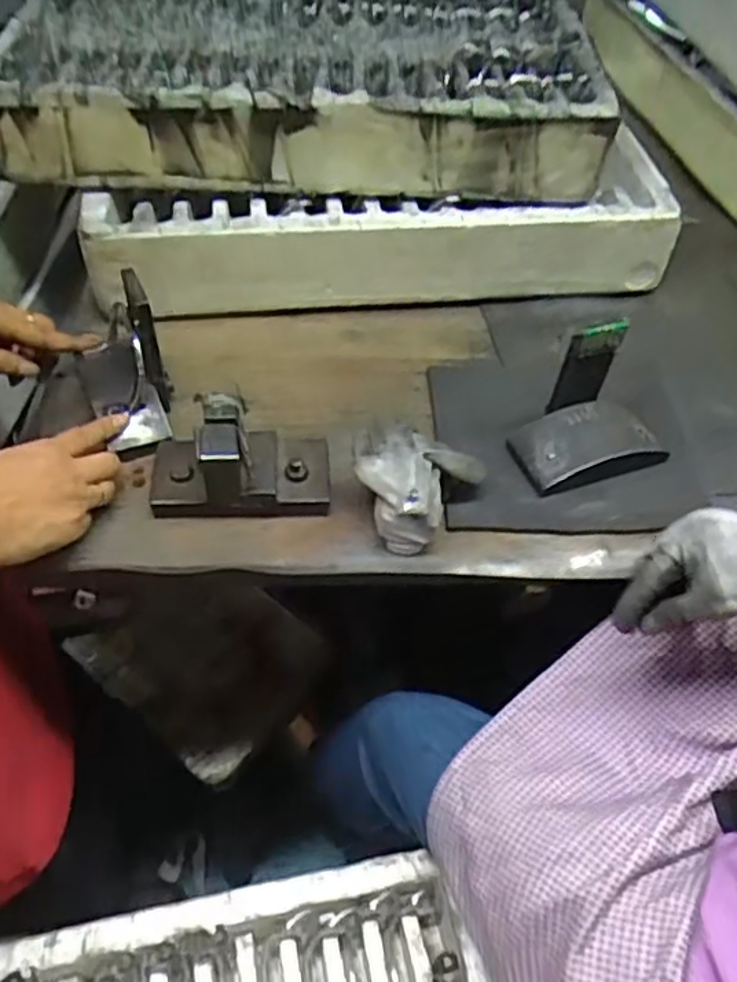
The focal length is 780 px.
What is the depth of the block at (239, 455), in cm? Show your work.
Endpoints: (153, 460), (329, 459)
Physical size ~ 12.8 cm
Size in pixels = sqrt((329 - 153)**2 + (460 - 459)**2) = 176 px
Distance = focal length * physical size / size in pixels = 780 * 12.8 / 176 = 56.7 cm
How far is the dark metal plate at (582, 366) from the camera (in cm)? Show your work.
Endpoints: (626, 320), (546, 413)
Physical size ~ 9.5 cm
Size in pixels = sqrt((626 - 546)**2 + (413 - 320)**2) = 123 px
Distance = focal length * physical size / size in pixels = 780 * 9.5 / 123 = 60.2 cm
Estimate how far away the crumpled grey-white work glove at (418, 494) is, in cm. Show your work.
Endpoints: (355, 474), (485, 474)
Physical size ~ 9.6 cm
Size in pixels = 485 - 355 = 130 px
Distance = focal length * physical size / size in pixels = 780 * 9.6 / 130 = 57.6 cm
